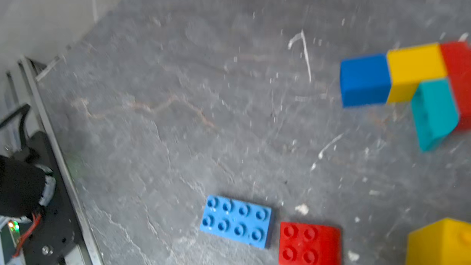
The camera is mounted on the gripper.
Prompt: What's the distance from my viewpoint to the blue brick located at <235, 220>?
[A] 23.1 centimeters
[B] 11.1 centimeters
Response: [A] 23.1 centimeters

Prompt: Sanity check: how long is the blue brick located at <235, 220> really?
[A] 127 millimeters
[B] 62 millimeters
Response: [B] 62 millimeters

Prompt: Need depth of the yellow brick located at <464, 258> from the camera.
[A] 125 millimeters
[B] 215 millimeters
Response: [A] 125 millimeters

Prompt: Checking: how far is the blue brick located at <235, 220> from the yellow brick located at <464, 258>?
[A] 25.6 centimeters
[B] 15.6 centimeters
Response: [B] 15.6 centimeters

